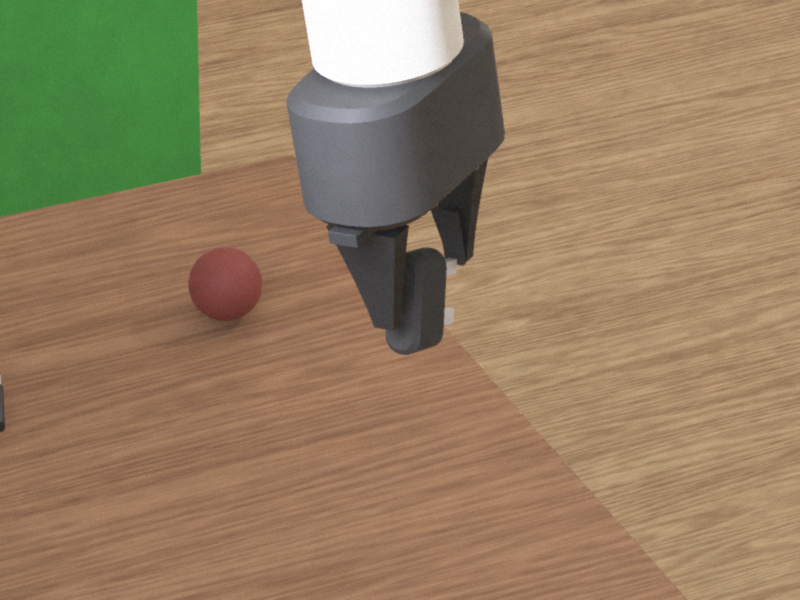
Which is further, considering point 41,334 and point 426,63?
point 41,334

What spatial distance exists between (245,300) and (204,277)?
0.096 feet

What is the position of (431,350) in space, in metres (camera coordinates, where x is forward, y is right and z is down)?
(1.773, 0.020, 0.031)

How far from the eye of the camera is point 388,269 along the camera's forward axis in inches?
46.27

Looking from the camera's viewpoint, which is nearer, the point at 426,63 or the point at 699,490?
the point at 426,63

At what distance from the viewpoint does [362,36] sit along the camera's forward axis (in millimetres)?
1131

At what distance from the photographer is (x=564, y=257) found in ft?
12.121

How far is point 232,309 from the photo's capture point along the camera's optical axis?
69.87 inches

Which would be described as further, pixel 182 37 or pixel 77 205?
pixel 182 37

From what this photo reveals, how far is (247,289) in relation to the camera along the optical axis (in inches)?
69.81

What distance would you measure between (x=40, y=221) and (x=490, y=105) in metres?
0.763

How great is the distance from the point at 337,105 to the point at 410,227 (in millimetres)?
2618

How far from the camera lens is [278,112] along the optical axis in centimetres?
401.3

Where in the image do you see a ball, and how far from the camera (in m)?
(225, 283), 1.767 m

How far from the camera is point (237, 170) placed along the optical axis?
1.959 meters

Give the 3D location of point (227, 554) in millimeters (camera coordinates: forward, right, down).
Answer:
(1594, -96, 142)

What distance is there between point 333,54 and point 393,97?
0.031 metres

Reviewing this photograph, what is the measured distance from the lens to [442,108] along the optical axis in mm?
1153
